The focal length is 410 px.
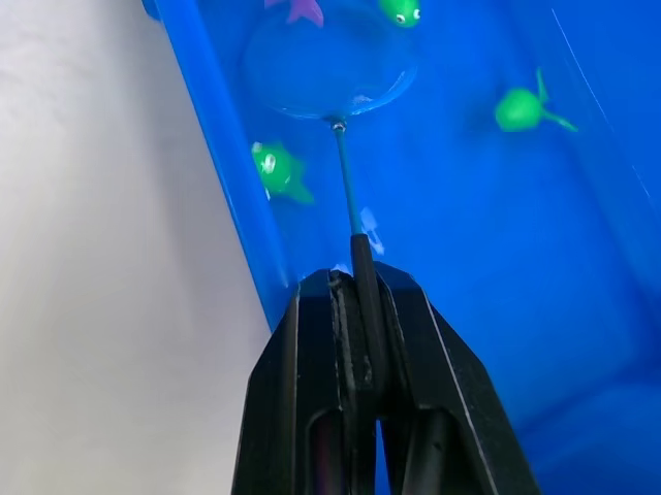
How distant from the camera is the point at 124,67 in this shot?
0.608 feet

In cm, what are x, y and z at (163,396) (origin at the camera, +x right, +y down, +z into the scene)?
(-6.8, 6.2, 16.4)

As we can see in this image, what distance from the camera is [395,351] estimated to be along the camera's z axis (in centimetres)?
6.5

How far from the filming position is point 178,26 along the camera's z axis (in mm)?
108

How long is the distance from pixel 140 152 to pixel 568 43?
0.202 metres

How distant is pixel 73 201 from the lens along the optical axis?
172 millimetres

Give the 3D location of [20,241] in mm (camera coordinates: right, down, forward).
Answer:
(-129, -1, 166)

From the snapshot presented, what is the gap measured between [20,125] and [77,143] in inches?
0.98

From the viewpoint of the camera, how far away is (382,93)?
159mm

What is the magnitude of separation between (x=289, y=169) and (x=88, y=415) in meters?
0.127

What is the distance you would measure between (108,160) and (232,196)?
11.1 centimetres

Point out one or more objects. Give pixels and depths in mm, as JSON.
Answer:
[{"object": "green fish", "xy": [276, 168], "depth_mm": 159}]

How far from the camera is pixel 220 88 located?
0.367 ft

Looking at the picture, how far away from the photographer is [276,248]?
3.77 inches

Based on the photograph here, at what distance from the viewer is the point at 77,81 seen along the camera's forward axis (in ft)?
0.593

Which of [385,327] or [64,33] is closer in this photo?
[385,327]

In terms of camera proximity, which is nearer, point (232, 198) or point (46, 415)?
point (232, 198)

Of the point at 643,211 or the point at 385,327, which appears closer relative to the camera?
the point at 385,327
